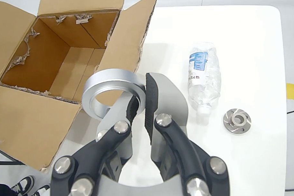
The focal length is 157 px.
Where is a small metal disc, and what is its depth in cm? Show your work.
Position in the image: (235, 122)
Endpoints: (228, 130), (246, 112)
Size in pixels = sqrt((246 - 228)^2 + (130 - 112)^2) = 25 px
Real size ≈ 5.8 cm
Depth = focal length * real size / size in pixels = 157 * 5.8 / 25 = 36.4 cm
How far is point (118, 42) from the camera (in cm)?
30.7
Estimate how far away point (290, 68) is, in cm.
87.1
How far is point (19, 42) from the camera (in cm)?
43.8
